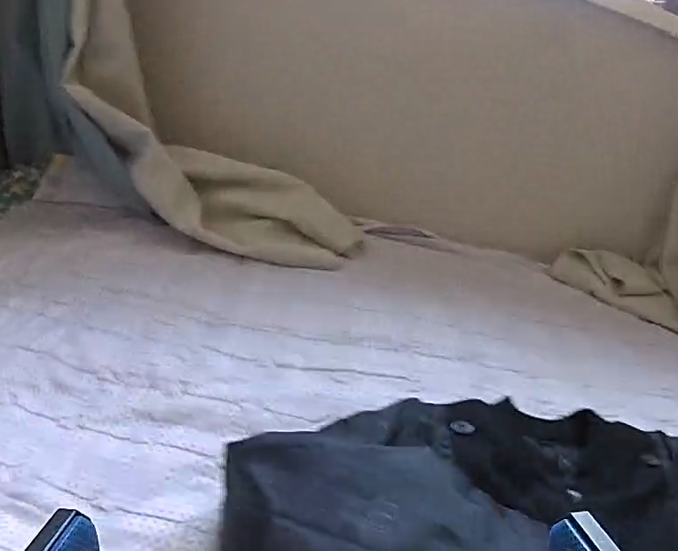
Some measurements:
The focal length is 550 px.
Prompt: i need the depth for the surface at (51,497)
Give it in mm.
Response: 330 millimeters

Prompt: Tell me how far into the scene the surface at (179,12) sits, measured from the camera. Give it in mm.
Response: 861 millimeters

Prompt: What is the depth value of the surface at (626,49), in mm?
Response: 845 millimeters

Prompt: how far away is the surface at (196,355) from the camera in this shot
Give it in mm.
Response: 532 millimeters

